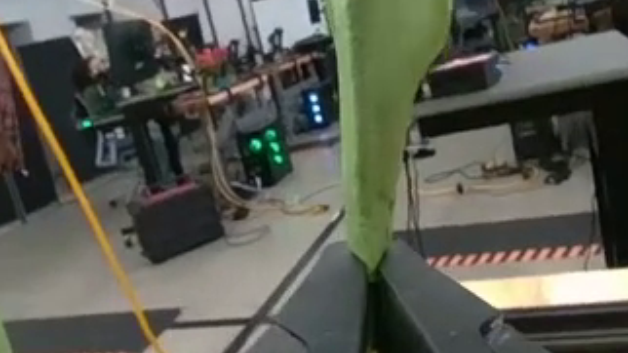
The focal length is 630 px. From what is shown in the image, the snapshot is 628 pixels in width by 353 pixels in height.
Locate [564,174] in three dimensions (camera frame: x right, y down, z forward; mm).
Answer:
(1440, -11, 3637)

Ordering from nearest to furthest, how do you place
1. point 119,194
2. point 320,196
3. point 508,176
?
point 508,176, point 320,196, point 119,194

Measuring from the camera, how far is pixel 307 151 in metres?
5.805

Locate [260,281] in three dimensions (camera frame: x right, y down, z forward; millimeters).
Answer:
(-280, 547, 3290)

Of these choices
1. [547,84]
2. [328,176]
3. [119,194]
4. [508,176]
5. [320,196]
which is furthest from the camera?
[119,194]

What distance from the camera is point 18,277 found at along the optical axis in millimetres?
4383

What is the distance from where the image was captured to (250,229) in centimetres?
418.6

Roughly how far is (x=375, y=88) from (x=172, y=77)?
459.6 centimetres

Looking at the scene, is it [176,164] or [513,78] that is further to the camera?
[176,164]

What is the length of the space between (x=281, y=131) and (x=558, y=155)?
228.4 cm

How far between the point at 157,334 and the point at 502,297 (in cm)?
255.4

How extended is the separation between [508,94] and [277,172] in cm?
412.7

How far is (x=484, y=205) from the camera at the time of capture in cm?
350.0

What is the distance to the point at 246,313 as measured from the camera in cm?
295.4

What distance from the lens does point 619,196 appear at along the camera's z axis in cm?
111.4

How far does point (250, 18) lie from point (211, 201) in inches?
75.80

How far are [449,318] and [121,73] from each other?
4.362 metres

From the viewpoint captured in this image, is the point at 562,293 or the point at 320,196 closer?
the point at 562,293

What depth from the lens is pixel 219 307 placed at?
3.108 m

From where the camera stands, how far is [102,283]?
3828 mm

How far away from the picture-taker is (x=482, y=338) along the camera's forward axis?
70mm

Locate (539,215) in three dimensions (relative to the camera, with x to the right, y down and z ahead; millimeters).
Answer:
(1124, 195, 3161)

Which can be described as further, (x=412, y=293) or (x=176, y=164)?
(x=176, y=164)
